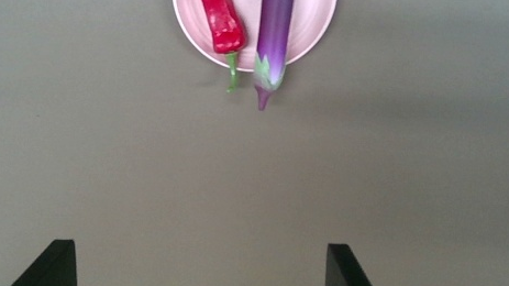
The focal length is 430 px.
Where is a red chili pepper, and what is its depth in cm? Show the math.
Pixel: (227, 26)
Endpoints: (206, 18), (235, 10)
Apparent size = sqrt((235 - 206)^2 + (18 - 10)^2) = 30 px
Actual size: about 3.5 cm
Depth = focal length * actual size / apparent size = 430 * 3.5 / 30 = 50.2 cm
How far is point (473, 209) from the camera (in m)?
0.61
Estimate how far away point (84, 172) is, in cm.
62.3
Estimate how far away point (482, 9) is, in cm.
53.1
